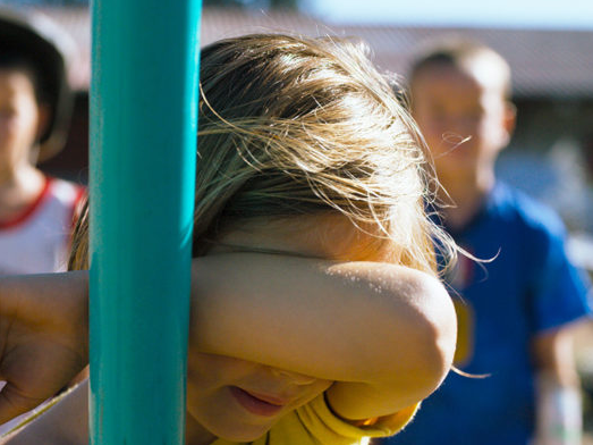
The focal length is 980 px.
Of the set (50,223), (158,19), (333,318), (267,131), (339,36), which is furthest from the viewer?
(50,223)

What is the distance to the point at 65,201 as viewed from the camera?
229cm

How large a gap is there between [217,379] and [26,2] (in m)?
26.1

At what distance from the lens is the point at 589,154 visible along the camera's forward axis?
19.5 m

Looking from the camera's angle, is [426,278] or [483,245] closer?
[426,278]

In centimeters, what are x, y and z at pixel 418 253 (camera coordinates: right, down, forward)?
(12, 3, 96)

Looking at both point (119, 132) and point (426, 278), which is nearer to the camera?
point (119, 132)

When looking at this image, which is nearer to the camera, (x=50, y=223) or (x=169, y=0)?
(x=169, y=0)

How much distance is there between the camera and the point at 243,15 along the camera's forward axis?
19110 mm

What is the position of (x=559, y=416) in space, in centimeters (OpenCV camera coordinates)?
(59, 43, 223)

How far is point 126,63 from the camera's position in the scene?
1.82 ft

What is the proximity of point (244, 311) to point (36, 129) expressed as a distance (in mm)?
2003

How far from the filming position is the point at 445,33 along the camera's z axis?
20.1 m

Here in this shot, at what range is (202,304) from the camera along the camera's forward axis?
2.14 ft

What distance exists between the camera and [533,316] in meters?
2.28

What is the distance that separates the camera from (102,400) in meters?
0.59

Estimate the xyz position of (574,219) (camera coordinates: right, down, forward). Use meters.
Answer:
(2.80, -0.03, 10.12)

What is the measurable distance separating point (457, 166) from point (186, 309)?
1758mm

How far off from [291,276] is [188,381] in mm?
166

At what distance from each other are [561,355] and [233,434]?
1603mm

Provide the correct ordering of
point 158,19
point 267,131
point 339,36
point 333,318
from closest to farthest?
point 158,19, point 333,318, point 267,131, point 339,36

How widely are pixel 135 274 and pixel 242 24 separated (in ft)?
56.1

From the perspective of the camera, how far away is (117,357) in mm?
576
